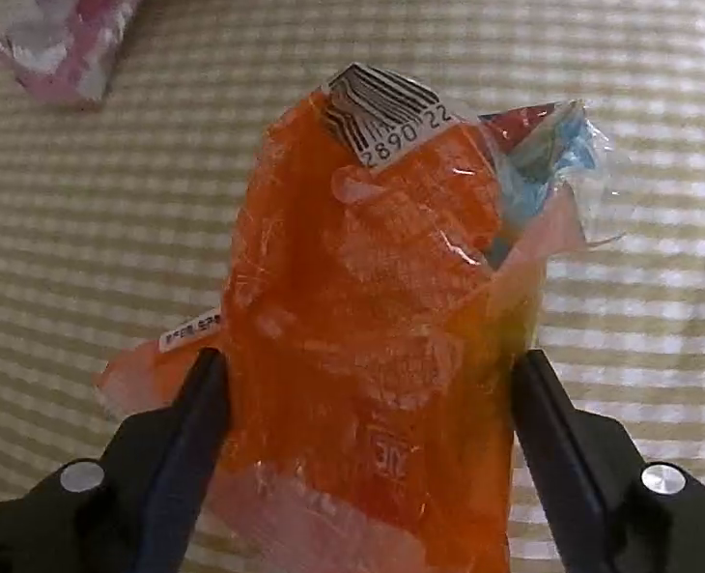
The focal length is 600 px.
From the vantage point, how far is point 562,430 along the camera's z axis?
8.8 centimetres

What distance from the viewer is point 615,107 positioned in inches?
7.11

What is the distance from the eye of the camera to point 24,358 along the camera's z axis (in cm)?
20.7

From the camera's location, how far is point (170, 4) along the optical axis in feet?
0.82

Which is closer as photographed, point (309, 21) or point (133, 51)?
point (309, 21)

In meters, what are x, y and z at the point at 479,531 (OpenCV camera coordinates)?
(0.023, 0.047, 0.104)

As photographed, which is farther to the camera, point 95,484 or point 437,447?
point 437,447

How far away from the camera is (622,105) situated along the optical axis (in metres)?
0.18

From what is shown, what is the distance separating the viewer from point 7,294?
0.22 m

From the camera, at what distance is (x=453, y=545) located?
0.10 meters

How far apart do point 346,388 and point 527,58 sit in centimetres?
14.8

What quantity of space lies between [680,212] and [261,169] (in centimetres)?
13.3

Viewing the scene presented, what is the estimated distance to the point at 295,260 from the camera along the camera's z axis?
0.11m

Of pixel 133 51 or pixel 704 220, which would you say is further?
pixel 133 51

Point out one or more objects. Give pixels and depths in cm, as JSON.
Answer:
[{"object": "orange plastic wrapper", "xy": [379, 329], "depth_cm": 10.1}]

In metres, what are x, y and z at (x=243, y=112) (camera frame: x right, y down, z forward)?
(-0.042, -0.065, 0.217)

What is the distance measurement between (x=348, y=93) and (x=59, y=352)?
0.16 meters

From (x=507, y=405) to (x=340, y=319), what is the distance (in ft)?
0.11
